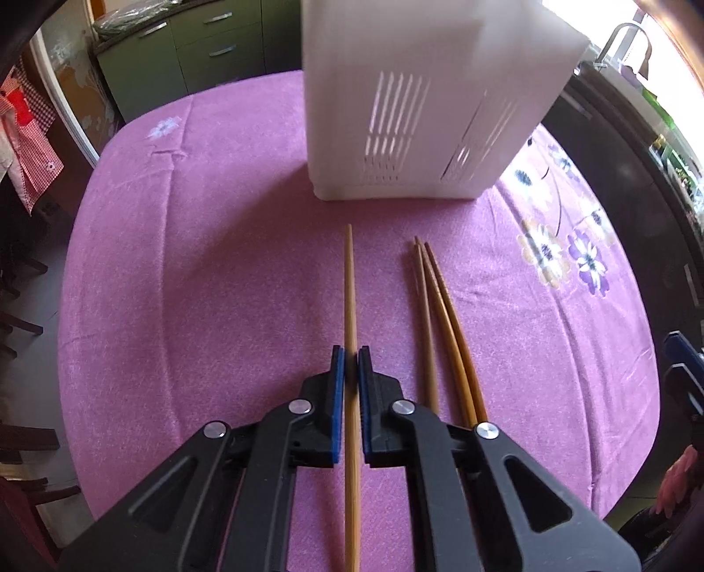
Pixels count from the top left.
- pixel (554, 310) camera distance: 0.163 m
- farther of pixel (380, 443) and the white slotted utensil holder seen at (422, 110): the white slotted utensil holder seen at (422, 110)
- camera distance difference pixel (566, 198) vs the single light wooden chopstick seen at (349, 286): 0.072 m
- depth of pixel (388, 102): 0.103 m
- distance camera to pixel (434, 422): 0.071 m
- the white slotted utensil holder seen at (422, 110) to the single light wooden chopstick seen at (349, 286) straight line: 0.099 m
- estimated depth of pixel (339, 249): 0.163 m
- pixel (549, 206) z distance from camera: 0.204 m
